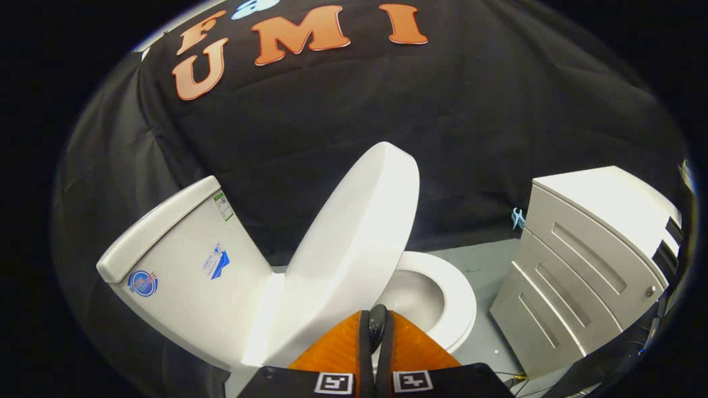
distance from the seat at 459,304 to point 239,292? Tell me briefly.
~498 mm
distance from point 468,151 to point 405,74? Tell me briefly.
~560 mm
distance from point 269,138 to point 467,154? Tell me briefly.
~1007 mm
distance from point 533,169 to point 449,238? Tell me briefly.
~766 mm
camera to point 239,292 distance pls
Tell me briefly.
It's 424 mm away.
